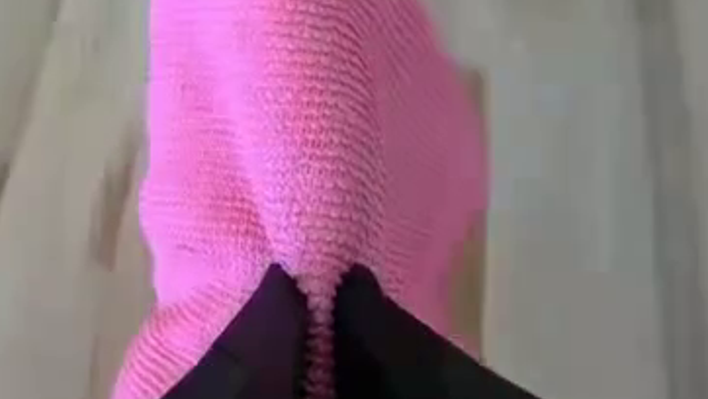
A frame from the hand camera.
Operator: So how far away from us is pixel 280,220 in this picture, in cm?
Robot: Roughly 9.5 cm
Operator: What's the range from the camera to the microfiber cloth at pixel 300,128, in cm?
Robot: Roughly 9.5 cm
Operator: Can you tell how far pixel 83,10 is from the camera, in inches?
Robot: Roughly 9.2 in
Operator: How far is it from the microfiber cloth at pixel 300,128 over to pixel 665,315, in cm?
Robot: Roughly 20.2 cm
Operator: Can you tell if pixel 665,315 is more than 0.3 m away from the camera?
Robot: No
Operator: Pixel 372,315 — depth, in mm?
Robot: Roughly 85 mm
